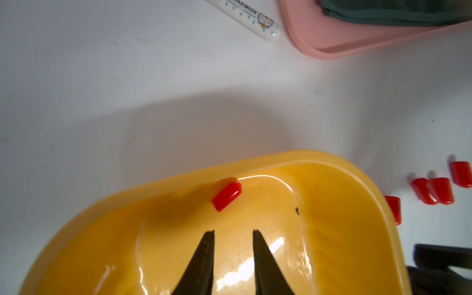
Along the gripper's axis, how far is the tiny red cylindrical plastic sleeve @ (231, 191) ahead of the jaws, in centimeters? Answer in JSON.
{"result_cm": 3.4}
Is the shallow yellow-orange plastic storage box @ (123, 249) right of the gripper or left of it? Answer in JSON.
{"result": "left"}
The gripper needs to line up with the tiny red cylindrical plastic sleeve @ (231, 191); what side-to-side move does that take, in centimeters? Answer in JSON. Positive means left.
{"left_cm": 0.1}
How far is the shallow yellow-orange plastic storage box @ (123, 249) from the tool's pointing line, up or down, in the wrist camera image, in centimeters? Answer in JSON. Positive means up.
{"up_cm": -2.2}
